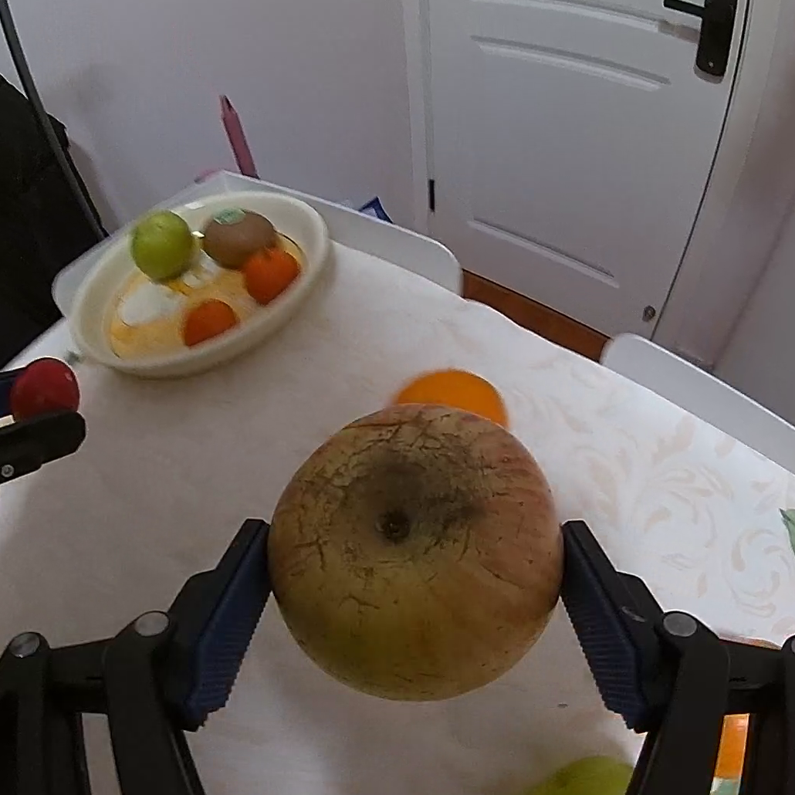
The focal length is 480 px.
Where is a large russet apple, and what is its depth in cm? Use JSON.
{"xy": [417, 556], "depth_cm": 9.0}
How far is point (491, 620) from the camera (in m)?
0.086
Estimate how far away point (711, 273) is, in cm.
93.5
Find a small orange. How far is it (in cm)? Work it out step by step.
Pixel: (459, 390)
Opposite edges: (410, 382), (503, 402)
Size in the image = √((503 - 410)² + (402 - 382)²) = 95 px
True size ≈ 4.3 cm
Depth = focal length × true size / size in the image = 480 × 4.3 / 95 = 21.7 cm
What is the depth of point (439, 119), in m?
1.124
